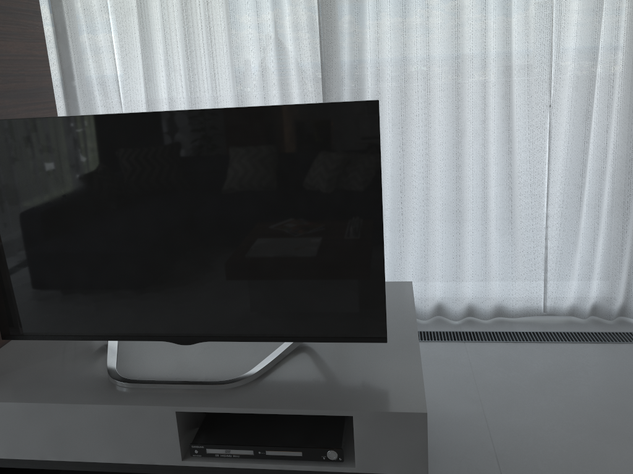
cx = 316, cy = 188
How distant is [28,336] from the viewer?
1.74 meters

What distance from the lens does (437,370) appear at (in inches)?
98.2

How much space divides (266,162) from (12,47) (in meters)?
1.16

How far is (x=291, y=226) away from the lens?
155cm

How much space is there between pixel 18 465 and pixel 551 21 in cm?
271

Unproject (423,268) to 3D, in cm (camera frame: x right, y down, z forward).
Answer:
(57, 42, 290)

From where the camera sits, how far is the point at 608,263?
9.16 ft

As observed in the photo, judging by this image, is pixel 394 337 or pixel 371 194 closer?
pixel 371 194

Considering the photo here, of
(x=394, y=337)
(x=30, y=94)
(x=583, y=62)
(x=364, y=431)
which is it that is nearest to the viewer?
(x=364, y=431)

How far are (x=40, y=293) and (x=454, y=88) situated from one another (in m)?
1.98

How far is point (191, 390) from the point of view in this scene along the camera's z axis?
5.12 feet

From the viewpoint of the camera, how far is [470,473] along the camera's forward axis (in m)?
1.86

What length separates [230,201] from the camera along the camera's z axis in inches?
61.2

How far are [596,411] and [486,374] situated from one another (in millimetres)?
453

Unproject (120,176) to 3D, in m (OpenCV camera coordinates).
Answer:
(-0.57, -0.04, 1.58)

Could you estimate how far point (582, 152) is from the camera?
2.64 metres

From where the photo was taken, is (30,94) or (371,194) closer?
(371,194)

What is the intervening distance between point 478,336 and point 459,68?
136 cm

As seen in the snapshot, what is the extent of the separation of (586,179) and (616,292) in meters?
0.61

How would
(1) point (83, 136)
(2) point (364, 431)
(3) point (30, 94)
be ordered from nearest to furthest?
(2) point (364, 431) → (1) point (83, 136) → (3) point (30, 94)

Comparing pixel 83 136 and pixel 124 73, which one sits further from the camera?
pixel 124 73

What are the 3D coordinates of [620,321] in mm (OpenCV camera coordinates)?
(1582, 693, 2843)

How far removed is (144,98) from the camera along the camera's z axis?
2.96m
